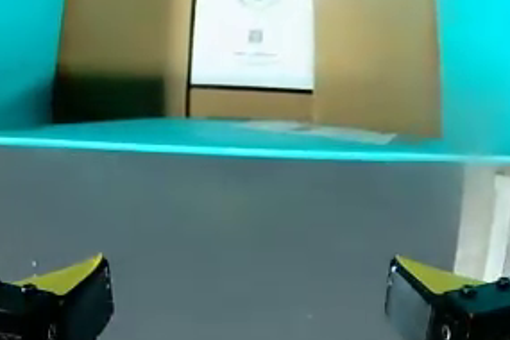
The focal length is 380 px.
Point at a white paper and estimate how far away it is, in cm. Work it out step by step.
Pixel: (255, 8)
Edge pixels: (195, 7), (312, 12)
Size in the image = sqrt((312 - 195)^2 + (12 - 7)^2) = 117 px
True size: about 11.1 cm
Distance from the camera = focal length * true size / size in the image = 380 * 11.1 / 117 = 36.1 cm
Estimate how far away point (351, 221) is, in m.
0.351
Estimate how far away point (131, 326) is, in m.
0.351
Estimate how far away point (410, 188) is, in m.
0.350
